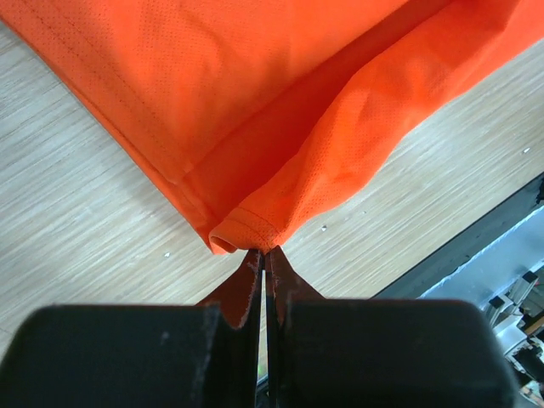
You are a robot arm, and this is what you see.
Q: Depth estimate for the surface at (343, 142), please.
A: 17.7 cm
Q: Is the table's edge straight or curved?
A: Straight
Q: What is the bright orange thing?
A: It is a piece of fabric, possibly a garment.
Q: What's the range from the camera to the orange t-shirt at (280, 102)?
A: 19.6 cm
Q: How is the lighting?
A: Bright and fairly even
